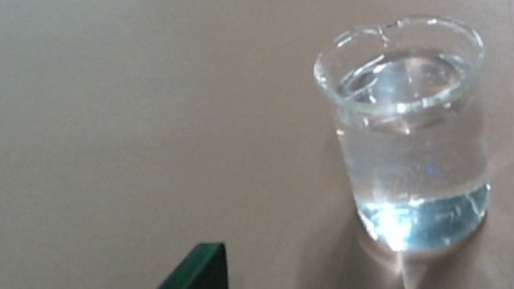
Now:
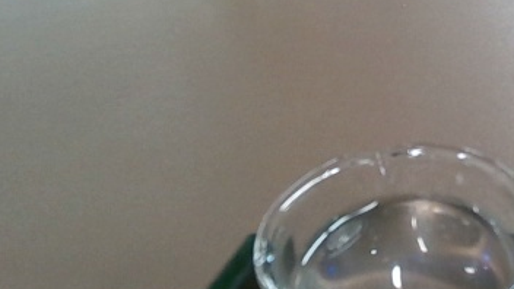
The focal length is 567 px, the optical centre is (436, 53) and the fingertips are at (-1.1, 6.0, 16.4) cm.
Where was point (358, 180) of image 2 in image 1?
[367, 44]
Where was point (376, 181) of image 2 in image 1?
[379, 44]
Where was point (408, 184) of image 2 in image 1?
[400, 43]
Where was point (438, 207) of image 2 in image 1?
[422, 61]
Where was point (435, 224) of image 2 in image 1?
[421, 72]
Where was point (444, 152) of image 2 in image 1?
[422, 20]
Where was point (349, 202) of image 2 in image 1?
[364, 58]
